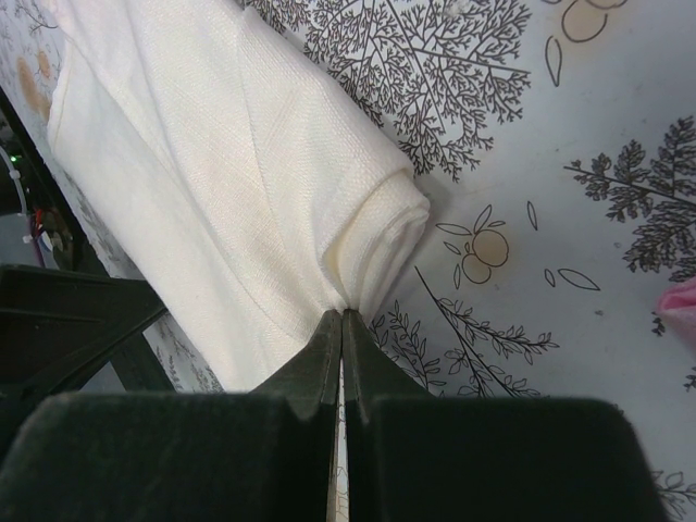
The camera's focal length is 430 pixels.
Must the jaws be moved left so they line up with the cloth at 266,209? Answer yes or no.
Yes.
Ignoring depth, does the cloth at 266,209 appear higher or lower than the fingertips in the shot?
In the shot, the cloth at 266,209 appears higher than the fingertips.
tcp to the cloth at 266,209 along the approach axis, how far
0.027 meters in the pointing direction.
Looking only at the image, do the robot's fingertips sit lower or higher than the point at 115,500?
In the image, the robot's fingertips appear higher than the point at 115,500.
